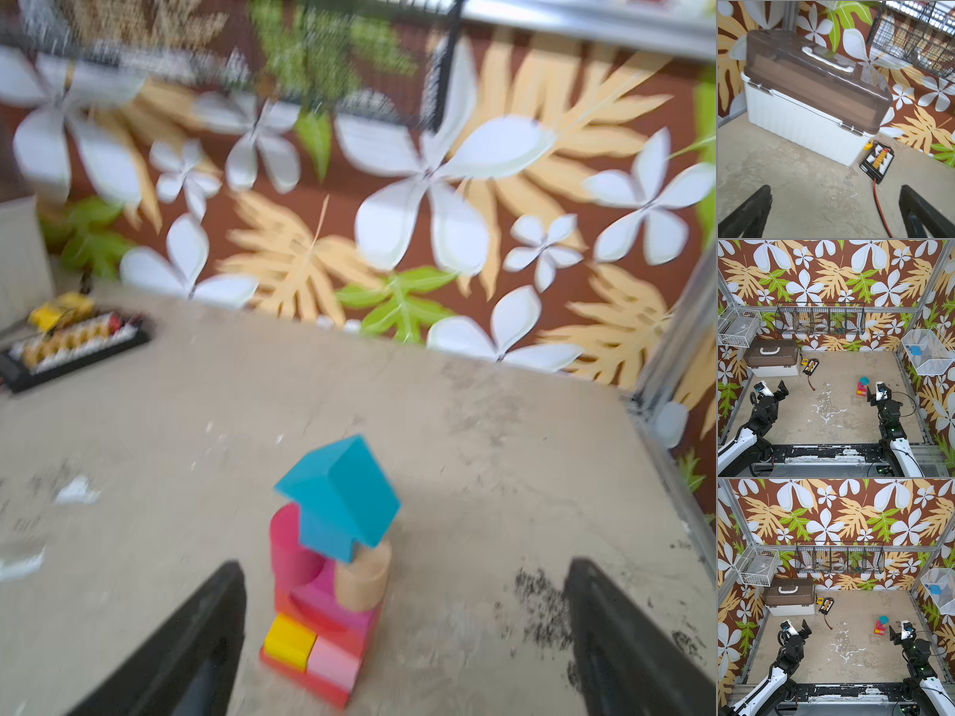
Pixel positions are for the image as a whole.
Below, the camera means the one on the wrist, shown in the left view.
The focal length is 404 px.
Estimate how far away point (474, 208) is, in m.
0.528
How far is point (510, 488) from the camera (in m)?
0.402
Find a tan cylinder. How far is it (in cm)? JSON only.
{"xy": [362, 575], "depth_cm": 20.3}
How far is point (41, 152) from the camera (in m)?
0.576
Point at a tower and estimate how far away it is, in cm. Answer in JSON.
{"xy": [323, 625], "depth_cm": 23.2}
